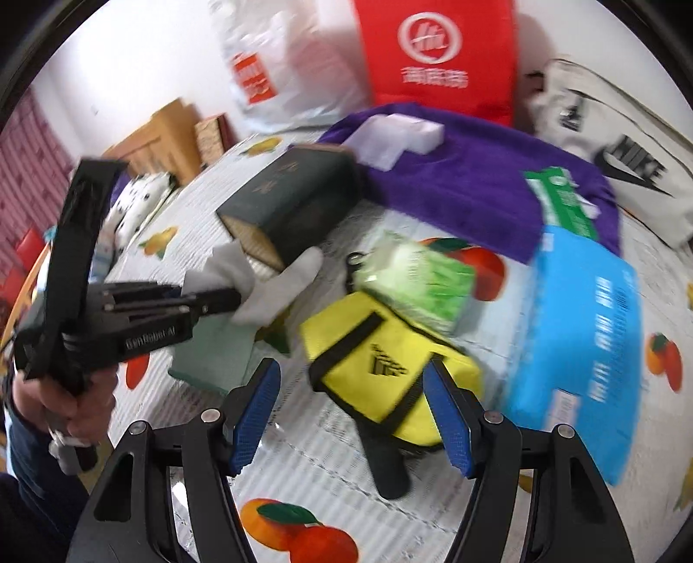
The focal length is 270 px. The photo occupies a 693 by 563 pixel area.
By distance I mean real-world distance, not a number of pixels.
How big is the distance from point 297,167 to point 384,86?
10.83 inches

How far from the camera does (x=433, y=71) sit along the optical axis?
0.883 feet

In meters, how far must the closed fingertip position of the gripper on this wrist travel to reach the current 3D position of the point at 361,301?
0.059

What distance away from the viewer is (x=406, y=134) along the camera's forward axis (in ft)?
0.922

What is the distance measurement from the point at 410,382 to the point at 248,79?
489 millimetres

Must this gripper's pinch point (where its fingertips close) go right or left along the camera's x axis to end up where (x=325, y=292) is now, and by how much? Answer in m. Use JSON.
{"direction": "left", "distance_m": 0.023}

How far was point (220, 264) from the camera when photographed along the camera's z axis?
0.625 ft

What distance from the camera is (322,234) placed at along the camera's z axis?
0.236m

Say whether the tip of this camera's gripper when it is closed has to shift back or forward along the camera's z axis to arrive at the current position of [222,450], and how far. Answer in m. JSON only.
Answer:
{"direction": "back", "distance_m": 0.067}

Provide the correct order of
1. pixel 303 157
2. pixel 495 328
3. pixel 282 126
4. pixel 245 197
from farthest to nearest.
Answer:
pixel 282 126 → pixel 303 157 → pixel 245 197 → pixel 495 328

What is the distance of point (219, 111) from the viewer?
2.063 feet

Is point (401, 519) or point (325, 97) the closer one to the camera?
point (401, 519)

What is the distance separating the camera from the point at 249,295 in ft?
0.643

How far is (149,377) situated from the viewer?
194 mm

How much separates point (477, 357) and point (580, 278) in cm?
8.8

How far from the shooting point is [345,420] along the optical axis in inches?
6.14

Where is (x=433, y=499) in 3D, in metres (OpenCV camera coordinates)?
(0.048, 0.121, 0.118)

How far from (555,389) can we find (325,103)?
0.465 meters

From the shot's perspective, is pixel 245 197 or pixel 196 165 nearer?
pixel 245 197

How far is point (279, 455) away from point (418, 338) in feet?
0.391

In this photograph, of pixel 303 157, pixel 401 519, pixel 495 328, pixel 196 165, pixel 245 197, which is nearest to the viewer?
pixel 401 519

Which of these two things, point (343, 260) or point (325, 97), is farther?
point (325, 97)

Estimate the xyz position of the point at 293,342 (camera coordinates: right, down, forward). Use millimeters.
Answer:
(-44, 36, 194)

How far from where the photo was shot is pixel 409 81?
0.303 meters

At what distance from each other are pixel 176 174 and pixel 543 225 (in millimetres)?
1240

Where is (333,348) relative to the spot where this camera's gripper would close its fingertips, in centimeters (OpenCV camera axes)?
(-1.2, -0.6, 2.2)

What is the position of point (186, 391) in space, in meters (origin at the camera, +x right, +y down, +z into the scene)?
(-0.139, 0.081, 0.182)
